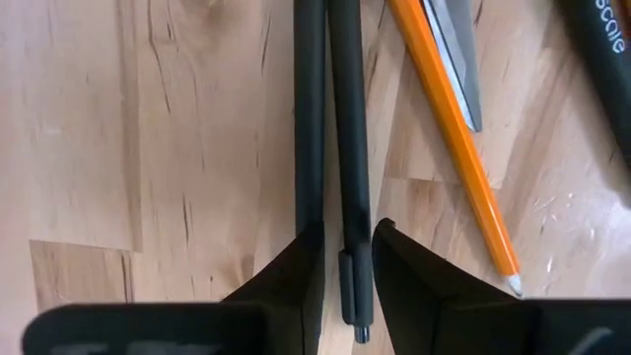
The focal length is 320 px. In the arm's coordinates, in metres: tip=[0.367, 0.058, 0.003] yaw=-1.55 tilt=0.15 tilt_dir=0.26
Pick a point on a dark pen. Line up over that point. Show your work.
Dark pen: at (350, 148)
Where the gripper would land: (352, 231)
Offset right in the image ≈ -0.001 m
Offset up in the image ≈ 0.029 m
Image right, in the arm's axes = (cos(yaw), sin(yaw)) = (cos(-1.55), sin(-1.55)) = (0.021, -1.000)
Image up, in the arm's axes = (-sin(yaw), cos(yaw)) = (1.000, 0.021)
Move = offset right * image right + offset up * image up = -0.001 * (0.021, -1.000) + 0.029 * (1.000, 0.021) = (0.029, 0.002) m
New position = tip + move = (0.367, 0.058) + (0.029, 0.002) = (0.396, 0.060) m
Distance to move = sqrt(0.029^2 + 0.002^2) = 0.029 m
Lined up before the move (within 0.02 m)? 0.029 >= 0.02, so no
